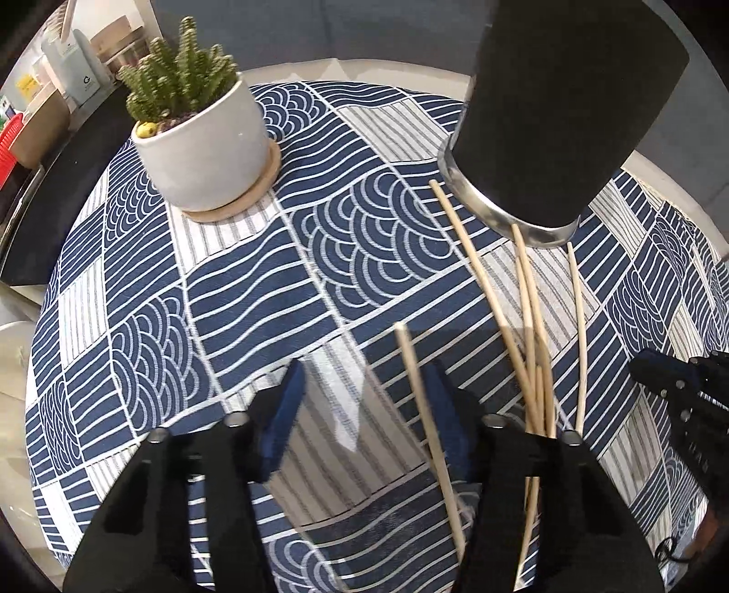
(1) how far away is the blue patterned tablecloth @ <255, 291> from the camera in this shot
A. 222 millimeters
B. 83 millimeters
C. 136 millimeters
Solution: C.
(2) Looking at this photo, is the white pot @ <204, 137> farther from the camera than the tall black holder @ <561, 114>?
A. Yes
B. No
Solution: A.
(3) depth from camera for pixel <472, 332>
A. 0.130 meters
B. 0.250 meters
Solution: A.
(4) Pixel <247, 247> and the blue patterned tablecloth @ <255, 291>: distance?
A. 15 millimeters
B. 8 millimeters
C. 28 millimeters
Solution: C.
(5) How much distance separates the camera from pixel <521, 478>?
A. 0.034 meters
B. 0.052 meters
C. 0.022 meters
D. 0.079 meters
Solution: B.
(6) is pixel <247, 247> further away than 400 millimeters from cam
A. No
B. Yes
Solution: A.
